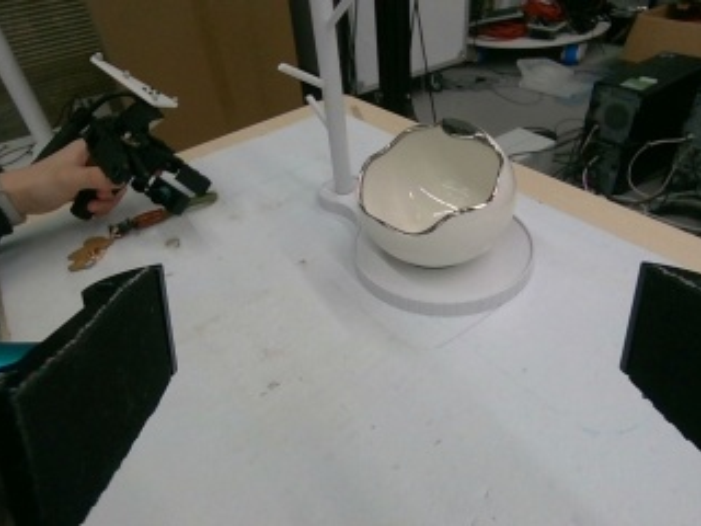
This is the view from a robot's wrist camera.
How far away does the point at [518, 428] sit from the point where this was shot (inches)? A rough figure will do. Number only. 12
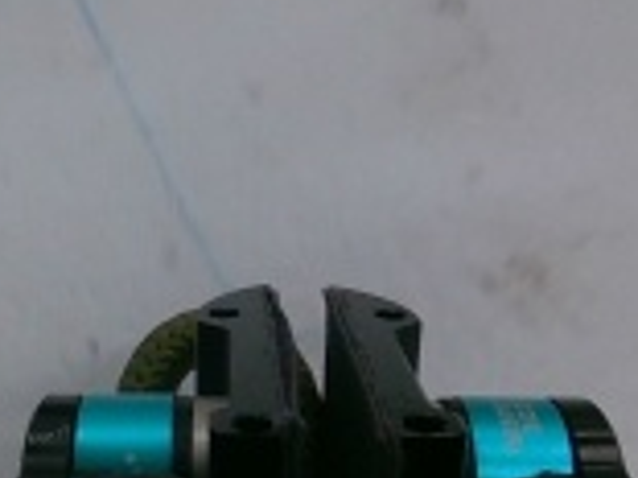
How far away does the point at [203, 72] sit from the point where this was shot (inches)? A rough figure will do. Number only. 6
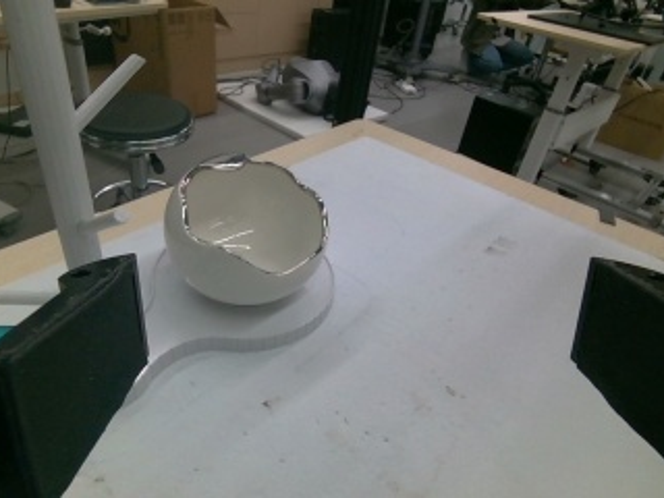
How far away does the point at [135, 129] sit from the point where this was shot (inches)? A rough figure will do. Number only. 44
